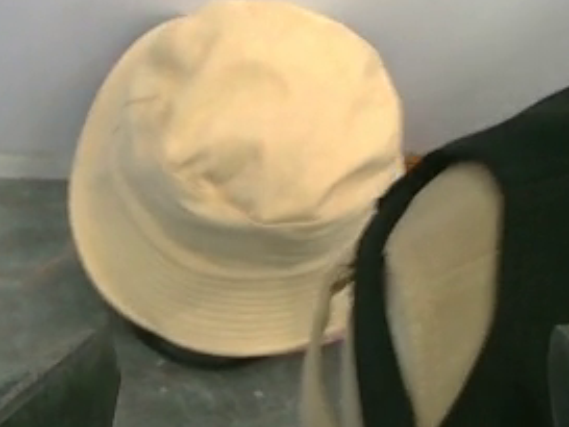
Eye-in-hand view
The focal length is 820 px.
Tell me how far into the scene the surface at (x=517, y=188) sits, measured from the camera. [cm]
Somewhere near 18.7 centimetres.

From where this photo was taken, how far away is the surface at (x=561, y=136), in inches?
It's about 7.5 inches away.

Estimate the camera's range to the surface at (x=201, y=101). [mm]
About 471 millimetres.

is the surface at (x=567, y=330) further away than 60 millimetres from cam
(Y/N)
Y

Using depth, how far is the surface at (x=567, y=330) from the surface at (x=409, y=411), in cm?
Looks like 6.6 centimetres.

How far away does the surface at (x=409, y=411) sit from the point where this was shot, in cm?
It's 19.5 centimetres away.

